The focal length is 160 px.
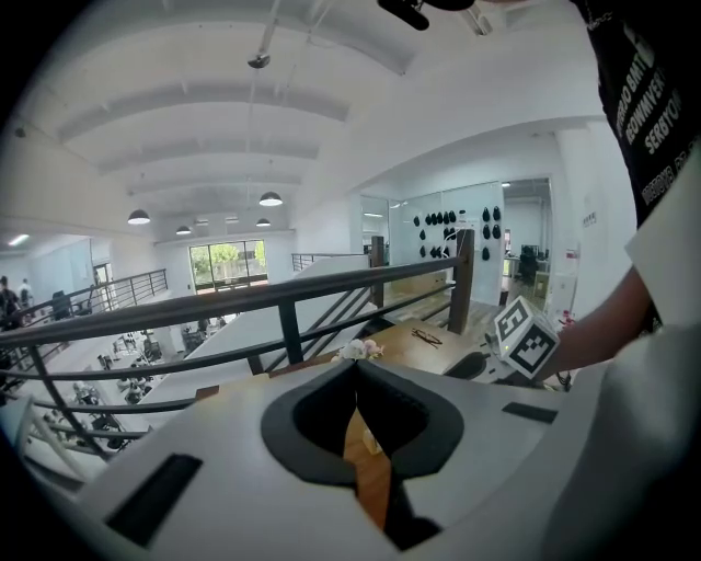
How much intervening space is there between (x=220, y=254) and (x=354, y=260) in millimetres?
5159

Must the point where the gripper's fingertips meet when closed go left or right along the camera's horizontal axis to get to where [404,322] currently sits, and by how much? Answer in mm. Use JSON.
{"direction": "right", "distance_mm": 258}

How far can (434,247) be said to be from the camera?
3.596 metres

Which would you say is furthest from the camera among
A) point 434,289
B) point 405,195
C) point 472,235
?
point 405,195

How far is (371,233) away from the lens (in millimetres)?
4068

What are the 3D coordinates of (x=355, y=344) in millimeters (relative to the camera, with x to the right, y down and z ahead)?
(9, 218, 528)

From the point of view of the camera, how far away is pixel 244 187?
4235 millimetres

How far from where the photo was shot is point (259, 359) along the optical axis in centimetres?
175.8

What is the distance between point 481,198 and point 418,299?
3020 millimetres

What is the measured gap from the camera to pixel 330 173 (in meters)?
3.233

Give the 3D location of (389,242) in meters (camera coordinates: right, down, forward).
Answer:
(0.947, -0.948, 4.167)

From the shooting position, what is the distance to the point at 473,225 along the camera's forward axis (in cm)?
276.1

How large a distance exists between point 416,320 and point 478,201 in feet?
10.659

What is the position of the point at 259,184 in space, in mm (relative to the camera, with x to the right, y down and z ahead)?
(-2794, -2827, 4151)

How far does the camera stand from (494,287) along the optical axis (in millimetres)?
2587

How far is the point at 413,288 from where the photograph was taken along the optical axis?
12.106 feet

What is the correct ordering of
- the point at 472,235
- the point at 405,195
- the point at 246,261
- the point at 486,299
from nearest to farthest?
1. the point at 472,235
2. the point at 486,299
3. the point at 405,195
4. the point at 246,261

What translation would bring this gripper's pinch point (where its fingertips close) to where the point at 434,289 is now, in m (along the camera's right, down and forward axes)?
(0.605, 0.027, 1.058)

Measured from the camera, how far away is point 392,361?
21.19 inches

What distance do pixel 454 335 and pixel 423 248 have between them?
3.597 metres

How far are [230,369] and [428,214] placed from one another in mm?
4589

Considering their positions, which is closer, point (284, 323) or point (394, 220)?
point (284, 323)

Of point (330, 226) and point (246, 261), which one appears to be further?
point (246, 261)

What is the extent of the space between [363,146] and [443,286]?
2.541m

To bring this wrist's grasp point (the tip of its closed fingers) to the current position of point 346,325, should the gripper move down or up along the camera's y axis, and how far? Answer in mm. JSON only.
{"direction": "down", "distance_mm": 161}

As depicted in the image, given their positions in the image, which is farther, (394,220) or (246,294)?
(394,220)

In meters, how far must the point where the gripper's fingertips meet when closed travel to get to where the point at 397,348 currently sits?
0.567
